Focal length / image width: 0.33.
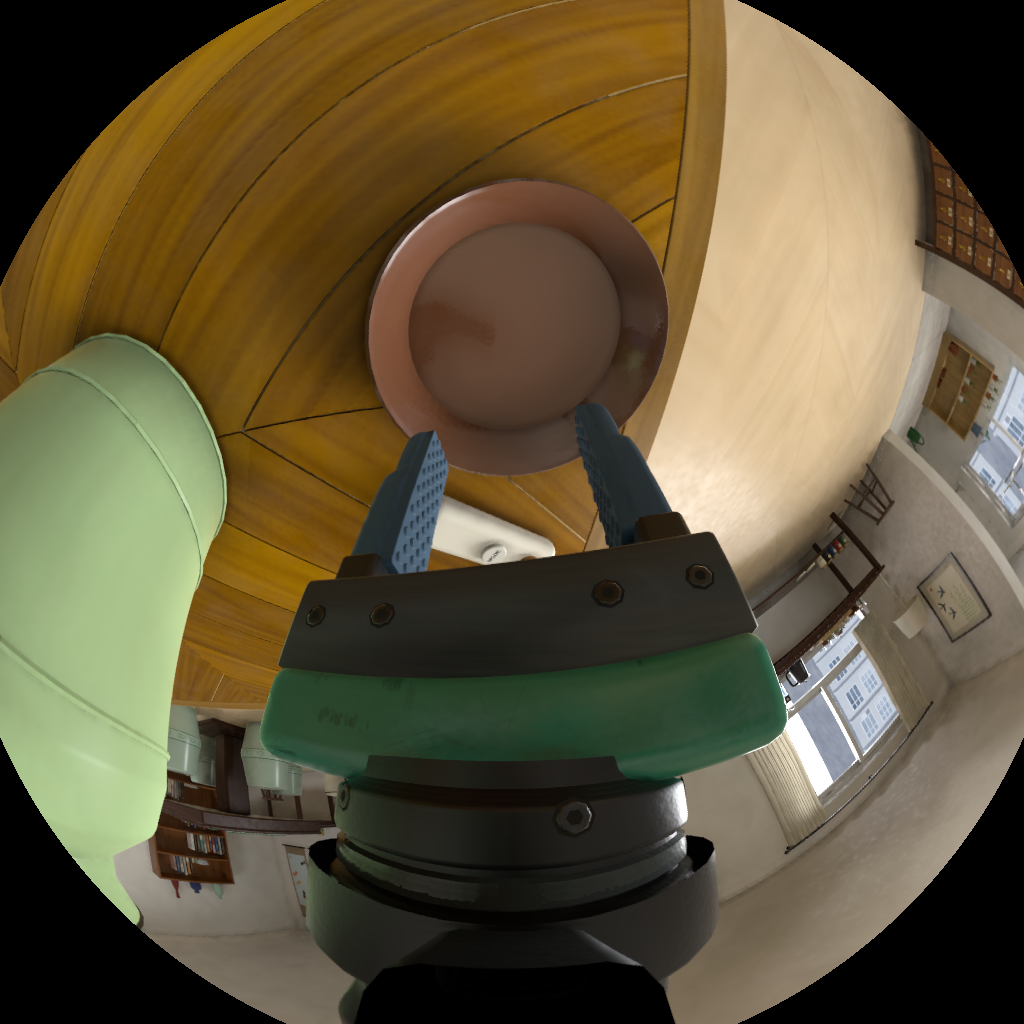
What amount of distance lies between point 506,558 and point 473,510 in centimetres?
4.8

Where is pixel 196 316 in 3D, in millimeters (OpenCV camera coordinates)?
(-149, -92, 89)

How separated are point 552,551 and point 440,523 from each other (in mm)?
97

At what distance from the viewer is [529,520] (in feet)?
0.824

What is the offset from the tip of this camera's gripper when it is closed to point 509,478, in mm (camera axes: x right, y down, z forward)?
(0, 4, 102)

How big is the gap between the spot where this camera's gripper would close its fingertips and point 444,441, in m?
0.057

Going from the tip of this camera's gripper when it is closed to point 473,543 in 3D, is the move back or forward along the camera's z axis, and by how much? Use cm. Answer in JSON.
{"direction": "forward", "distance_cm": 10.1}

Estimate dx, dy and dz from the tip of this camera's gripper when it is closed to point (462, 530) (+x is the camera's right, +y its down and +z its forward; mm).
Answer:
(-29, 38, 90)

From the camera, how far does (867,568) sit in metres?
2.148

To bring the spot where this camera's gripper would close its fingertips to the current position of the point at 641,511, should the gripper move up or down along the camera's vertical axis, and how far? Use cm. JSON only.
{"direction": "down", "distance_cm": 2.6}

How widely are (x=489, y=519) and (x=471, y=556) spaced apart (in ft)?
0.096

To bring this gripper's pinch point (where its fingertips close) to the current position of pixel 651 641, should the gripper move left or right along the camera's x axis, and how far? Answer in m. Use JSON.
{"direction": "right", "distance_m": 0.019}

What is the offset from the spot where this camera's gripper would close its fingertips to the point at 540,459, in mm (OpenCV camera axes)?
(17, -3, 70)

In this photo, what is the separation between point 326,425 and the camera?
0.155m

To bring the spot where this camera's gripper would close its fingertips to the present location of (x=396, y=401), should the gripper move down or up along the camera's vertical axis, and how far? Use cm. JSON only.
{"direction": "up", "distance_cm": 2.3}

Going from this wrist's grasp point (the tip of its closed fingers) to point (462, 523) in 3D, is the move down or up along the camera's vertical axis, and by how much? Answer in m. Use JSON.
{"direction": "down", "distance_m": 0.033}

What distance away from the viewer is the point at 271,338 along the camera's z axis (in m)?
0.115

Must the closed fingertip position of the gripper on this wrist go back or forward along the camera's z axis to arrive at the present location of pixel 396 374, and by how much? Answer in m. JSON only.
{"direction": "forward", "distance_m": 0.018}

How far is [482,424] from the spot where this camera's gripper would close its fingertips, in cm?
6.7

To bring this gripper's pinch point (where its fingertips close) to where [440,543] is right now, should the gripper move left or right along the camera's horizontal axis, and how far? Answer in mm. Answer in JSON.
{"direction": "left", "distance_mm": 44}
